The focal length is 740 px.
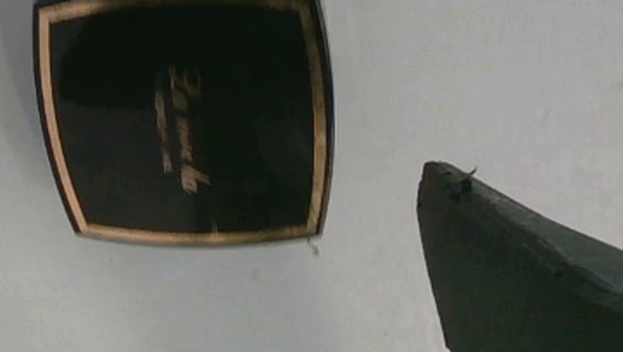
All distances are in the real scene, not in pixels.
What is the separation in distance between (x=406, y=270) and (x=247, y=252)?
0.04 m

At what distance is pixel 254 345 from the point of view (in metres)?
0.23

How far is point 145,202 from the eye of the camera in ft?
0.58

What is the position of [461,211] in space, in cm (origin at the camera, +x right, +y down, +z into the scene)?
(2.4, 0.5, 12.8)

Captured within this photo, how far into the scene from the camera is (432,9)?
6.75 inches

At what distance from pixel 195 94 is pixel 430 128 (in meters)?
0.06

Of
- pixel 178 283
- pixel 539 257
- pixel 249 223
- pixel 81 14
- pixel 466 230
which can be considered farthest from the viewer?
pixel 178 283

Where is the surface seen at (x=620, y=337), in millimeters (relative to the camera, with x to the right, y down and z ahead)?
(31, 16, 84)

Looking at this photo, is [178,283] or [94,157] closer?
[94,157]

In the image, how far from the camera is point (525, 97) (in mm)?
184

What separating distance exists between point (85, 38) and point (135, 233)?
51 millimetres

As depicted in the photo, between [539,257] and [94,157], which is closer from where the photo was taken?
[539,257]

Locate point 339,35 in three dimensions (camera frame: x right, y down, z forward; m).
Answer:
(0.006, -0.033, 0.175)

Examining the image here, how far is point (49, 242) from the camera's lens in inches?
8.14

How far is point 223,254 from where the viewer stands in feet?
0.69

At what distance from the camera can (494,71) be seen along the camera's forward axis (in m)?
0.18

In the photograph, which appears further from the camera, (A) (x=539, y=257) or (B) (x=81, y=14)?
(B) (x=81, y=14)

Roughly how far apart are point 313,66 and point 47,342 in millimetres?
130

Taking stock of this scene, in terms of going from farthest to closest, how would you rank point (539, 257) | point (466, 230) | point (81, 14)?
point (81, 14)
point (466, 230)
point (539, 257)

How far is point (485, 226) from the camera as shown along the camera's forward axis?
0.12 metres

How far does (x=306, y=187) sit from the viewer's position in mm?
175
